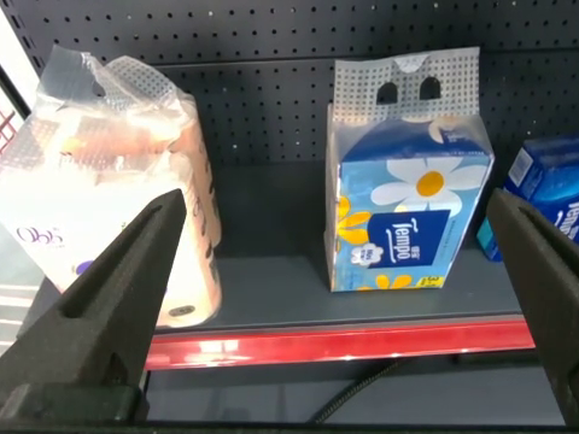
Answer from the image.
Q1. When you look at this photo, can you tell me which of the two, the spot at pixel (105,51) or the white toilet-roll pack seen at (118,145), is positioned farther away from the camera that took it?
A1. the spot at pixel (105,51)

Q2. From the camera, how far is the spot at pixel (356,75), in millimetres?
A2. 323mm

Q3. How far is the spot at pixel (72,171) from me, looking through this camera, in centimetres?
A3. 35.2cm

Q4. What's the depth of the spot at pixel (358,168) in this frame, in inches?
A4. 13.1in

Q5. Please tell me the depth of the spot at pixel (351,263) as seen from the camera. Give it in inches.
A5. 16.8in

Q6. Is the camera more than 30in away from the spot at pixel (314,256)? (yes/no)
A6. no

